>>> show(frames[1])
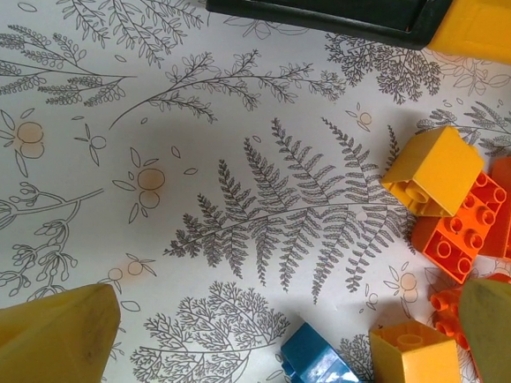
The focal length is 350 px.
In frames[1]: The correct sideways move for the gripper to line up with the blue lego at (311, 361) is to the right.
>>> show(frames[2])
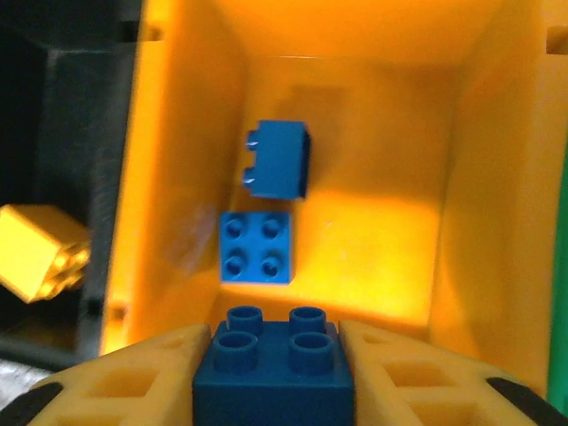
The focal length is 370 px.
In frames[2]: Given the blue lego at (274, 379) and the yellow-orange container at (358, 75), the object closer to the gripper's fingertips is the blue lego.
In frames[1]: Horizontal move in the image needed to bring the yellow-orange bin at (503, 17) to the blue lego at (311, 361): left.
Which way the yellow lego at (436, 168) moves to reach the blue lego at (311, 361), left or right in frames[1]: left.
